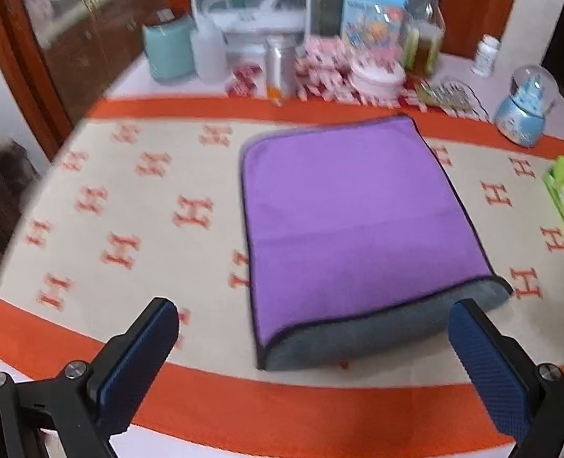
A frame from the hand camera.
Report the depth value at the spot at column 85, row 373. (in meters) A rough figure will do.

0.07

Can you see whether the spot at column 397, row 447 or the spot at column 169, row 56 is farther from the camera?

spot at column 169, row 56

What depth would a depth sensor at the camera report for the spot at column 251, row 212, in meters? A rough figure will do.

0.40

